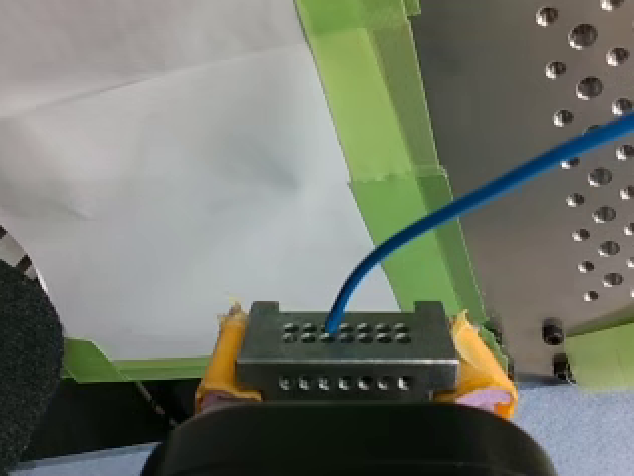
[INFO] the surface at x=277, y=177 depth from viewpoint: 280 millimeters
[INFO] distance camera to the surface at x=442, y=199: 263 millimeters
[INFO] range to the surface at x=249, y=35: 235 millimeters
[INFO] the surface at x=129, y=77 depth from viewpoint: 272 millimeters
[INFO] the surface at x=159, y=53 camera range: 257 millimeters
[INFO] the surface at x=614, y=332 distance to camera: 292 millimeters
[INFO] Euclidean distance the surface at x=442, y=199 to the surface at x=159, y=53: 135 millimeters
